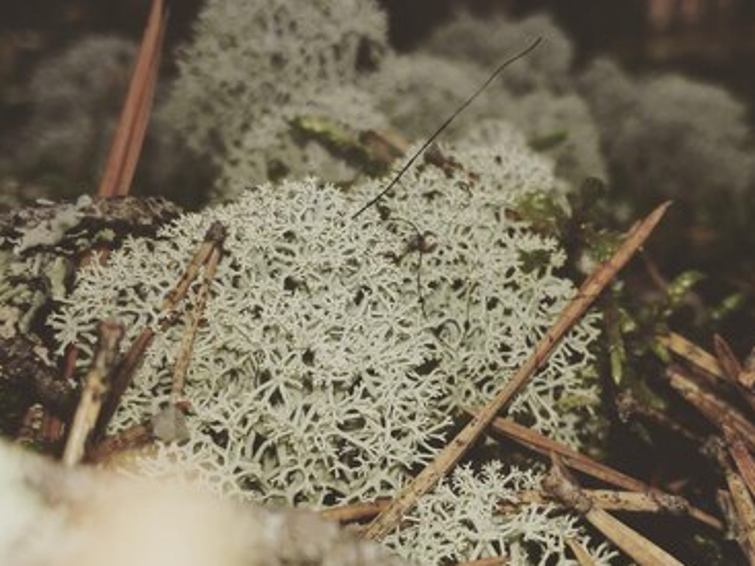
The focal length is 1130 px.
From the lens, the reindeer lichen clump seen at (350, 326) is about 15.9 cm away.
